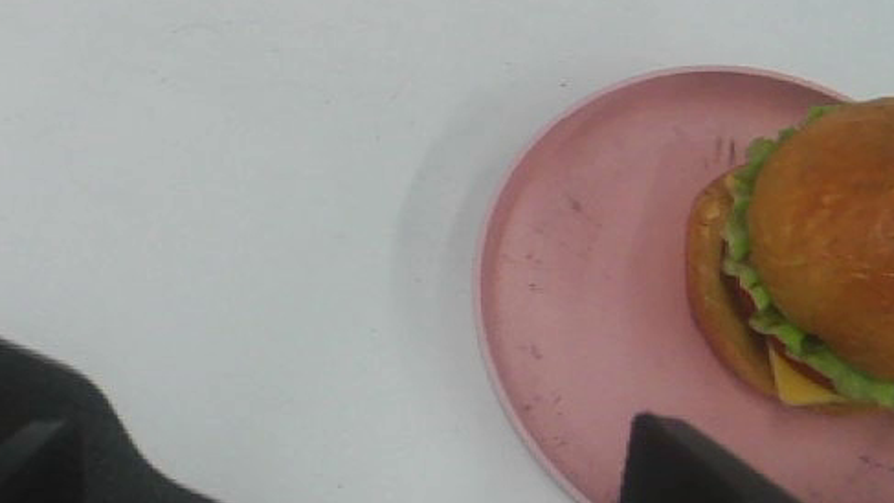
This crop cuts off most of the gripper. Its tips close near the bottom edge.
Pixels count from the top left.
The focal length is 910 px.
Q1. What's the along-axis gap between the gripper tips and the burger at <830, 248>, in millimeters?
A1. 176 millimeters more.

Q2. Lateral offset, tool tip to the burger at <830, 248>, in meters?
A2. From here, 0.16 meters right.

